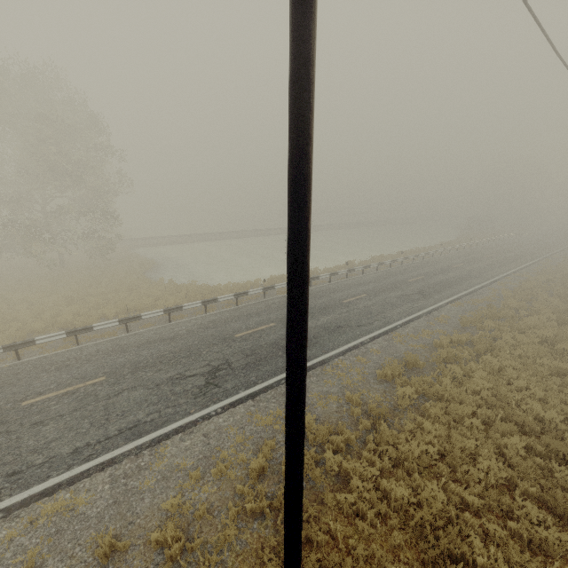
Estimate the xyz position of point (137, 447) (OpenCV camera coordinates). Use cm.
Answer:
(-384, 429, 743)

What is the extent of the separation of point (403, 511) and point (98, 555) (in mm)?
5841

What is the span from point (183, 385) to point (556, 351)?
15.5m

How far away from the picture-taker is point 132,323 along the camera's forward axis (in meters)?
15.2

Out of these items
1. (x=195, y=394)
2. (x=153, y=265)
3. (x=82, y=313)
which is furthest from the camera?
(x=153, y=265)

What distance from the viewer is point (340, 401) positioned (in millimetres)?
9219

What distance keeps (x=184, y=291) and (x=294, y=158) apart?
1798 cm

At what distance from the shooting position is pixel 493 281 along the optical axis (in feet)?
72.3

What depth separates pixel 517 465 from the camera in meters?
6.85

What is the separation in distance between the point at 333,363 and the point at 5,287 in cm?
2395

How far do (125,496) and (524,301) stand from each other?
20.7m

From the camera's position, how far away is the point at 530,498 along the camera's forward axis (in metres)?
6.38

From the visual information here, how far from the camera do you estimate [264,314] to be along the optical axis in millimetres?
15578

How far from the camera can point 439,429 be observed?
806cm

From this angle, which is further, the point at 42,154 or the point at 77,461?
the point at 42,154

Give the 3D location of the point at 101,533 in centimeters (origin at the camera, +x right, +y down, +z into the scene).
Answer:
(-357, 489, 556)

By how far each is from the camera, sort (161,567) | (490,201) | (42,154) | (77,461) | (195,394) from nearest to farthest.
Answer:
(161,567) → (77,461) → (195,394) → (42,154) → (490,201)

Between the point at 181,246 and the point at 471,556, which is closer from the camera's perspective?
the point at 471,556

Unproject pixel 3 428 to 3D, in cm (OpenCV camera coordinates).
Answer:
(-780, 401, 789)

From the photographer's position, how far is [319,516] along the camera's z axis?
6.07 metres

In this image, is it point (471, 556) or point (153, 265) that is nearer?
point (471, 556)
